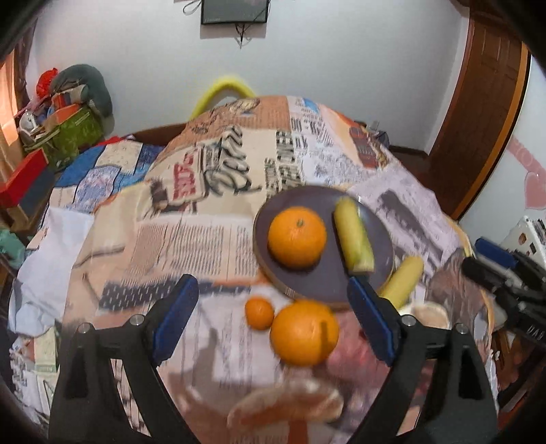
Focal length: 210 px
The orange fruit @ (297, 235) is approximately 6 cm in width.
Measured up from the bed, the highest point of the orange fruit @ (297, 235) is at 5 cm.
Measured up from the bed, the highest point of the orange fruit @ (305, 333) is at 4 cm.
